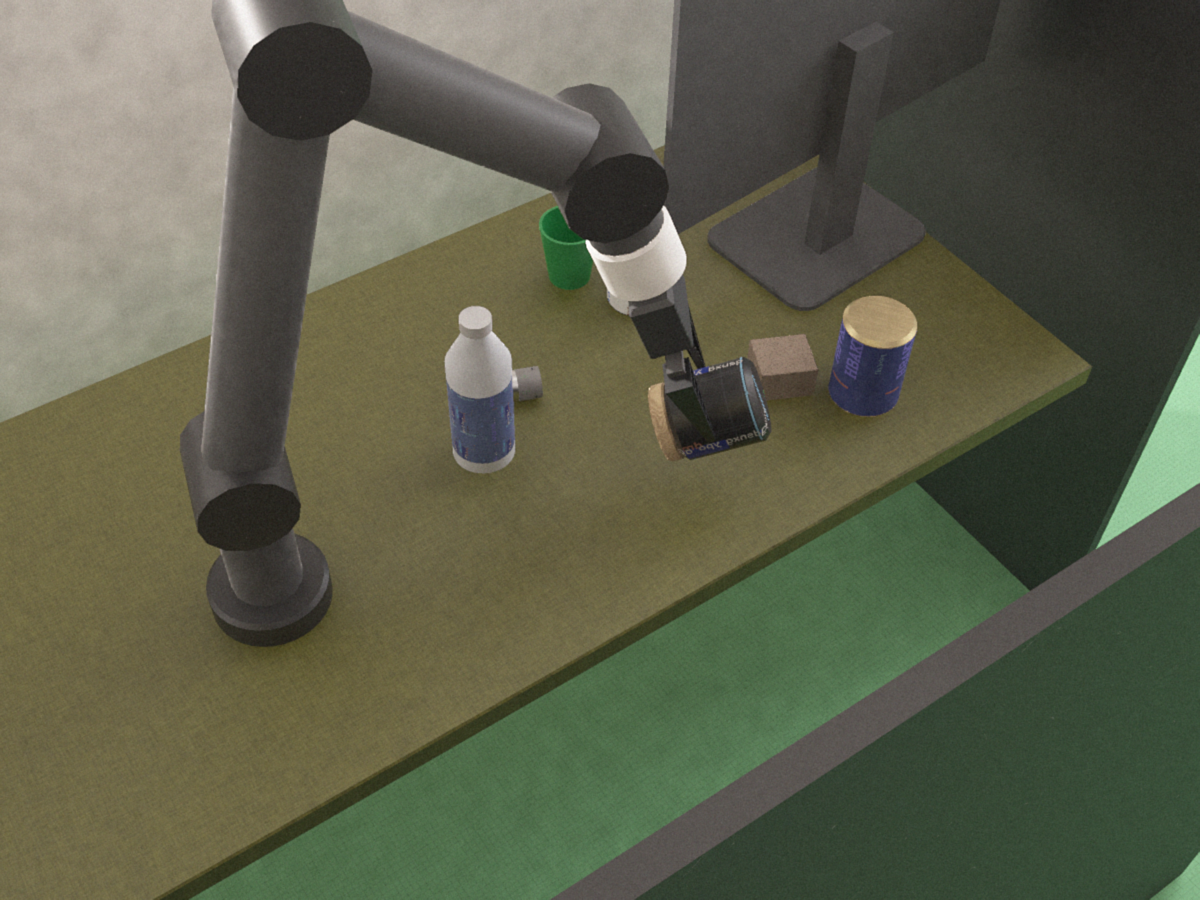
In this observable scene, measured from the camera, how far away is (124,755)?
120.6 centimetres

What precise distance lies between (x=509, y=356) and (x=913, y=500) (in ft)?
3.40

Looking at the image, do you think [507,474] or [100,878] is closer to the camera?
[100,878]

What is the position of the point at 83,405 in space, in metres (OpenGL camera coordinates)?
(-0.535, 0.046, -1.464)

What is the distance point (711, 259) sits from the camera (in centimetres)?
162.7

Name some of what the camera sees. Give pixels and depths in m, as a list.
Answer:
- jar [724, 408]: 1.285 m
- monitor [796, 109]: 1.455 m

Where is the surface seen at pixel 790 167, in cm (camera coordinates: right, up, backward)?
(20.4, 30.3, -151.5)

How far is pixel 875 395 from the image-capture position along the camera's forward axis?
1.44 m

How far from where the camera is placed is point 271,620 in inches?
49.45

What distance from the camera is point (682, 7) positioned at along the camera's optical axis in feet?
4.06

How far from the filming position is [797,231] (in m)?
1.65

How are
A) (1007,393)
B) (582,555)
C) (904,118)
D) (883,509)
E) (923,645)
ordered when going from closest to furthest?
(582,555) → (1007,393) → (904,118) → (923,645) → (883,509)

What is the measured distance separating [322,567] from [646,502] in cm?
32.1

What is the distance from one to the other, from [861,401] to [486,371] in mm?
400

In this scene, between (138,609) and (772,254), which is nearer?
(138,609)

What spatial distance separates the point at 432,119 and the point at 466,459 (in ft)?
1.67

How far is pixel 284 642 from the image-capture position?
1.27m

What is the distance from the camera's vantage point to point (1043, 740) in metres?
0.85
